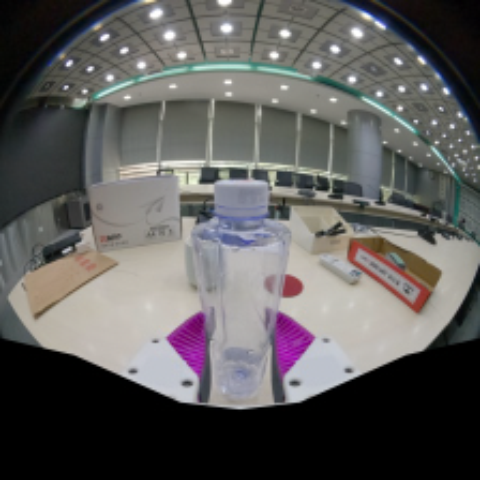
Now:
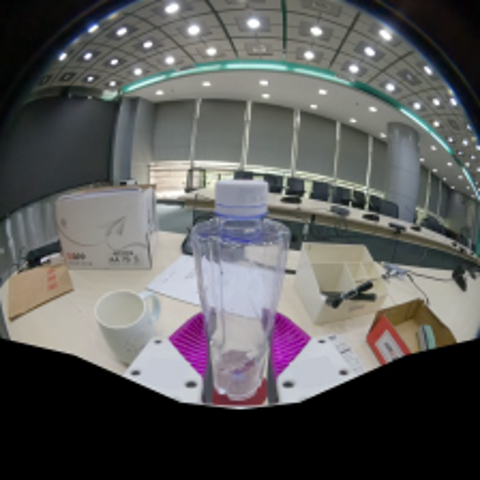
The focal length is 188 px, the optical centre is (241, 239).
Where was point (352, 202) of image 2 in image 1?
[316, 187]
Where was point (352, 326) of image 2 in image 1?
[335, 254]
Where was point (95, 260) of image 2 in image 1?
[131, 238]
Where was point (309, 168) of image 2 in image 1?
[272, 159]
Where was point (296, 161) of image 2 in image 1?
[259, 154]
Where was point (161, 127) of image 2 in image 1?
[128, 131]
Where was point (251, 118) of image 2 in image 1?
[215, 116]
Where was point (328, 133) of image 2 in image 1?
[289, 125]
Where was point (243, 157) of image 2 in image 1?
[208, 154]
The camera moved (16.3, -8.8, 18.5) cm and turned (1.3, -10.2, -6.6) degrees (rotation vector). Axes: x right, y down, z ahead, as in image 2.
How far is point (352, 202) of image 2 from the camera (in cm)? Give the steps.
In image 1: (316, 187)
Lens distortion: too large to triangulate
Depth by eye ≈ 473.8 cm
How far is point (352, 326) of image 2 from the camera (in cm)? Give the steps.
In image 1: (335, 254)
Lens distortion: too large to triangulate
Depth by eye ≈ 32.8 cm
